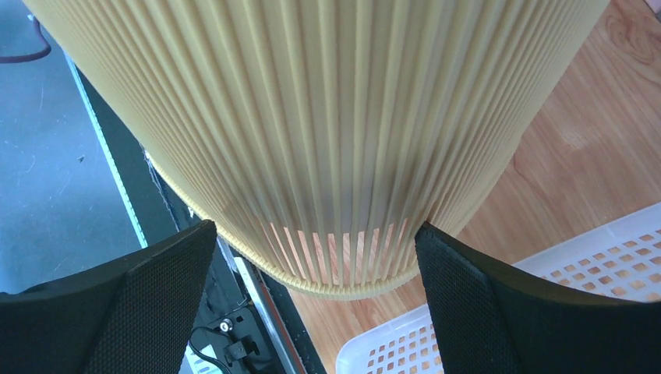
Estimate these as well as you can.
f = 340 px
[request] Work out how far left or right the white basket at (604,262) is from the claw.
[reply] From here, 219 millimetres to the right.
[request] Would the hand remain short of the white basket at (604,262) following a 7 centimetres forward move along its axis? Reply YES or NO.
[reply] NO
